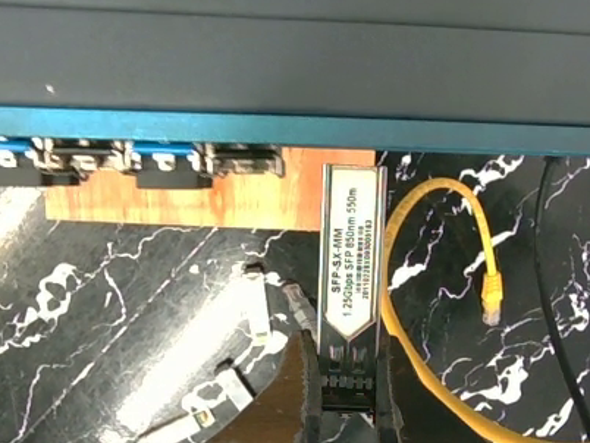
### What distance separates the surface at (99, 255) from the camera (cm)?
approximately 42 centimetres

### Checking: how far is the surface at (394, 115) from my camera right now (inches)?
approximately 4 inches

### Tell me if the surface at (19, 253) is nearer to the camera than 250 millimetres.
nope

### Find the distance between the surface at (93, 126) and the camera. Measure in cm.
approximately 10 centimetres

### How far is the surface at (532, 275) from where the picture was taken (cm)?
approximately 43 centimetres

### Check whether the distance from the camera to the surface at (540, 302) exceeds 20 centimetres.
yep

